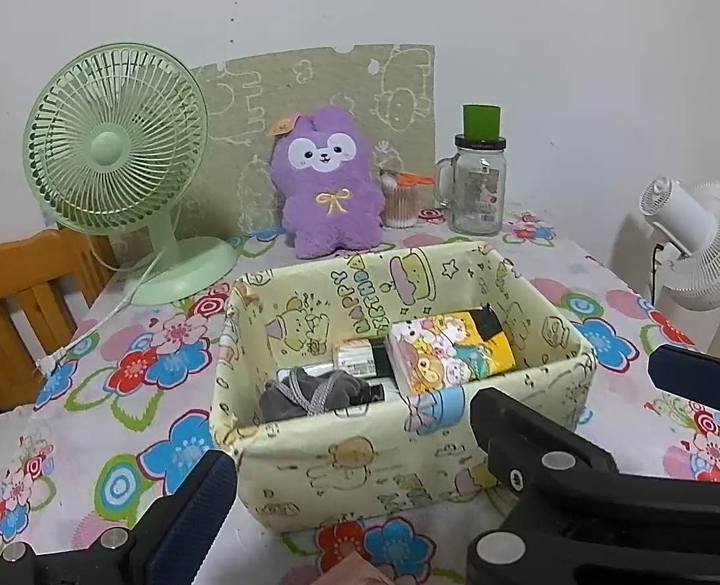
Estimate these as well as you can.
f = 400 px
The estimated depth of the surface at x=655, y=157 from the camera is 26.7 in.
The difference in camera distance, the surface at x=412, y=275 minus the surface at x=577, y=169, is -14.7 in.
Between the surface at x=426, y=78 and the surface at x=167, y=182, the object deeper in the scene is the surface at x=426, y=78.
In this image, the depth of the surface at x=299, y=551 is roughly 7.8 in.
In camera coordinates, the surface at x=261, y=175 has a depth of 23.7 in.
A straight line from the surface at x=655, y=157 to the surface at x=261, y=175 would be 31.8 in long.
